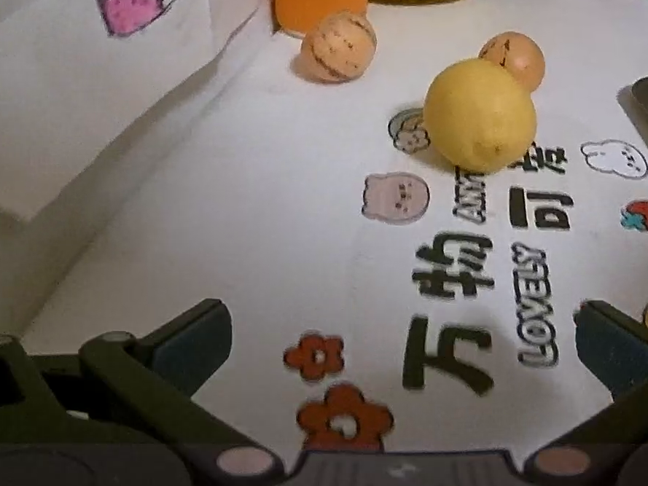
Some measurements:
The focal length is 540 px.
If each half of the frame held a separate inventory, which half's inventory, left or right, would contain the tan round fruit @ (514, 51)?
Right
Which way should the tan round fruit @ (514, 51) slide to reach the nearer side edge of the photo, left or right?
Right
